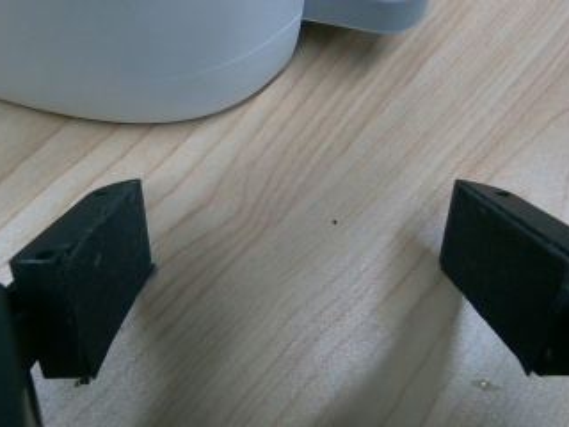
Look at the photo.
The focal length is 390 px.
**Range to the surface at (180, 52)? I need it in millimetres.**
Around 94 millimetres.

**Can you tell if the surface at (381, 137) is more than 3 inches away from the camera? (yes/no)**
yes

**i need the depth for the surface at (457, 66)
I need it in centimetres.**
13.4 centimetres from the camera.

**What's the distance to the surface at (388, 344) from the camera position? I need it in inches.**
The camera is 3.7 inches from the surface at (388, 344).

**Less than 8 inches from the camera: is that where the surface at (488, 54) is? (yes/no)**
yes

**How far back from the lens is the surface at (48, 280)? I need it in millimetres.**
Looks like 59 millimetres.

